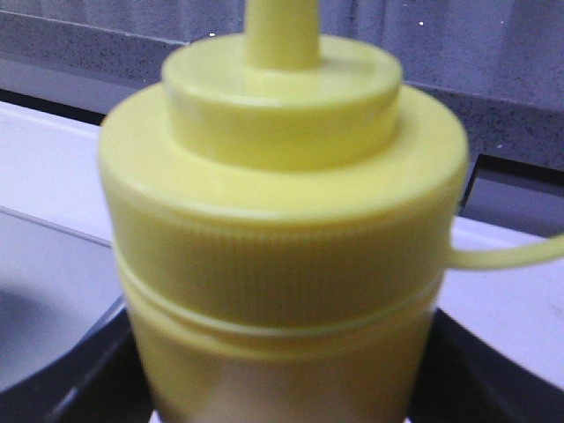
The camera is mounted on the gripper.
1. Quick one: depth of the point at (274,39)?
6.5 centimetres.
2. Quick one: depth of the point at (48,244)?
23.4 centimetres.
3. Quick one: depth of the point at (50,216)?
31.2 centimetres.
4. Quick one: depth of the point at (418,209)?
6.1 centimetres.
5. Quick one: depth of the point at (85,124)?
42.6 centimetres.
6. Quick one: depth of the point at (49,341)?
18.6 centimetres.
